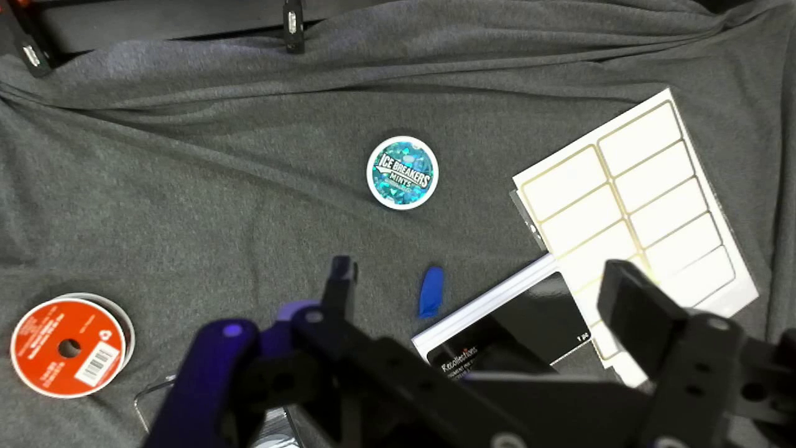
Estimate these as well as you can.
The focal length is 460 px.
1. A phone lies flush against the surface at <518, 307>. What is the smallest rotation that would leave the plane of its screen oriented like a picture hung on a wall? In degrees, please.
About 87 degrees.
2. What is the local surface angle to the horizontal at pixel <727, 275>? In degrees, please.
About 0 degrees.
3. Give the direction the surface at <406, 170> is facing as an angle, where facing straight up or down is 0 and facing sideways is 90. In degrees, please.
About 0 degrees.
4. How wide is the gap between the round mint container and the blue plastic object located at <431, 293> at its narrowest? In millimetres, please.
About 73 mm.
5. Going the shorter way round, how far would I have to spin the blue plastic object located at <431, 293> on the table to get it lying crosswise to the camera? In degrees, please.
About 83 degrees.
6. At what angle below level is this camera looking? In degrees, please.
About 77 degrees.
